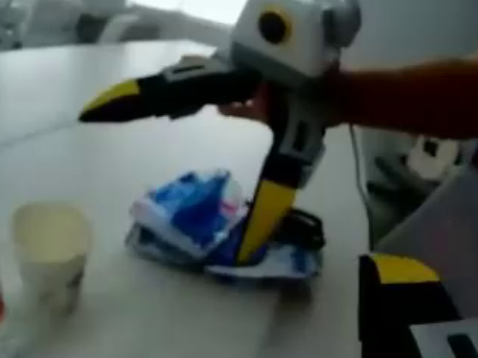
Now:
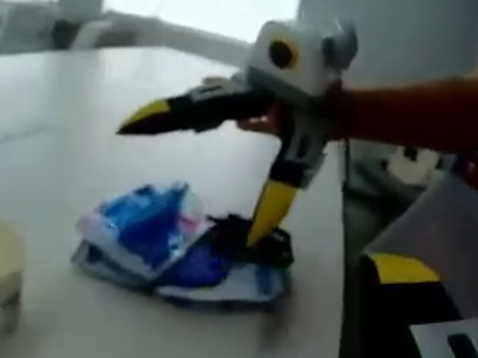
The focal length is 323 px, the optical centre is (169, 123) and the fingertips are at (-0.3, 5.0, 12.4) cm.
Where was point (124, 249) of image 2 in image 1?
[176, 230]
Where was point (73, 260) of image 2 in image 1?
[127, 242]
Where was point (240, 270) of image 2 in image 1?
[278, 251]
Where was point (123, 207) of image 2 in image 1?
[170, 193]
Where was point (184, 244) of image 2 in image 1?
[226, 227]
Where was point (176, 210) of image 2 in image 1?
[218, 196]
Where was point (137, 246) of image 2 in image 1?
[187, 228]
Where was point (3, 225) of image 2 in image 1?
[71, 207]
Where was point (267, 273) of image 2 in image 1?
[302, 254]
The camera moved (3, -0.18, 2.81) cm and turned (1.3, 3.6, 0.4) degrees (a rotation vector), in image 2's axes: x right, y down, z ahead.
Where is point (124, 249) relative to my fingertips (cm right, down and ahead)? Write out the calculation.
Same point in image 1: (176, 230)
Lens distortion: too large to triangulate
Depth ~ 28.4 cm
Right of the camera ~ -4.2 cm
Down from the camera ~ 11.8 cm
From the fingertips = (right, down, depth) - fingertips = (-4.2, 11.8, 28.4) - (-0.3, 5.0, 12.4) = (-3.9, 6.8, 16.0) cm
Between the fingers? no
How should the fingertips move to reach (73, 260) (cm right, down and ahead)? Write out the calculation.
Same point in image 1: (127, 242)
Lens distortion: too large to triangulate
Depth ~ 29.0 cm
Right of the camera ~ -9.5 cm
Down from the camera ~ 13.5 cm
From the fingertips = (right, down, depth) - fingertips = (-9.5, 13.5, 29.0) - (-0.3, 5.0, 12.4) = (-9.2, 8.5, 16.6) cm
Between the fingers? no
